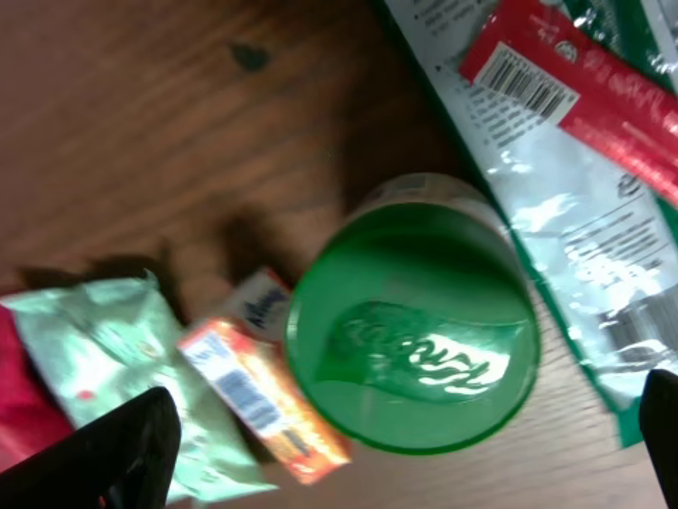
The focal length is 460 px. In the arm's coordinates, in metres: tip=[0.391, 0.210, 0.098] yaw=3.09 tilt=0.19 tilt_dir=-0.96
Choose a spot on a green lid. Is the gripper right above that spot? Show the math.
Green lid: pixel (413, 344)
Where the gripper would land: (406, 371)
Error right in the image: about 0.002 m
Error up in the image: about 0.008 m
Image right, in the arm's axes = (cos(yaw), sin(yaw)) = (cos(3.09), sin(3.09)) = (-0.999, 0.052)
Image up, in the arm's axes = (-sin(yaw), cos(yaw)) = (-0.052, -0.999)
Move = error right * image right + error up * image up = 0.002 * (-0.999, 0.052) + 0.008 * (-0.052, -0.999) = (-0.002, -0.008) m
Goal = tip + move = (0.391, 0.210) + (-0.002, -0.008) = (0.389, 0.202) m
Length of the move = sqrt((-0.002)^2 + (-0.008)^2) = 0.008 m
Lined up (within 0.02 m)? 0.008 < 0.02, so yes
